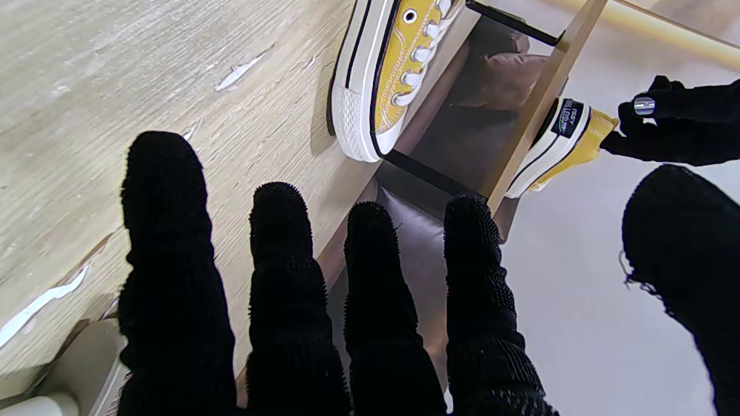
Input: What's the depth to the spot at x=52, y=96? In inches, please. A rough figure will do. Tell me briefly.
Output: The spot at x=52, y=96 appears at a camera distance of 4 inches.
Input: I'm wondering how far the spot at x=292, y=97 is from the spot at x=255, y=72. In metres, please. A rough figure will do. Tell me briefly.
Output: The straight-line distance between the spot at x=255, y=72 and the spot at x=292, y=97 is 0.05 metres.
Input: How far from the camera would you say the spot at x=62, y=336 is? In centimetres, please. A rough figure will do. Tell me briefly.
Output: The distance between the lens and the spot at x=62, y=336 is 17 centimetres.
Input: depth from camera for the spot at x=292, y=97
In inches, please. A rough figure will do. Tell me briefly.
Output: The spot at x=292, y=97 is at a depth of 10 inches.
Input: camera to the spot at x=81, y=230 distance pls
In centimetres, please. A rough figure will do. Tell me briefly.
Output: From where the picture was taken, the spot at x=81, y=230 is about 15 centimetres away.
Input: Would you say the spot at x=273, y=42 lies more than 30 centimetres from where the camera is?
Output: No
